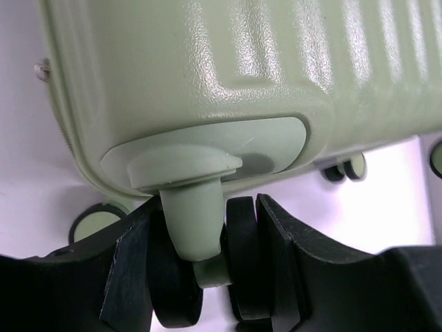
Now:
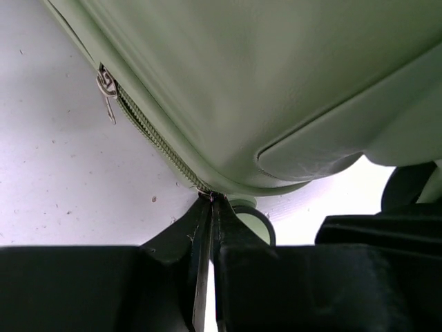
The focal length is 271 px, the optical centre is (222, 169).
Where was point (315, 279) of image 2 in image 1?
on the gripper
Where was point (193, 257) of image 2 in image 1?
on the gripper
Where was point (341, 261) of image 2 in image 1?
on the gripper
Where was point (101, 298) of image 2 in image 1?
on the gripper
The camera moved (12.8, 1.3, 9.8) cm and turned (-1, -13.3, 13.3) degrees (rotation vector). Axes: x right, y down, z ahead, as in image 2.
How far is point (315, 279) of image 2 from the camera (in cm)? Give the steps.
Match in image 1: it moves with the camera, so can't triangulate
Depth ≈ 3.2 cm
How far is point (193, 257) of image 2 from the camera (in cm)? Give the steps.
Match in image 1: it moves with the camera, so can't triangulate
Depth ≈ 8.1 cm
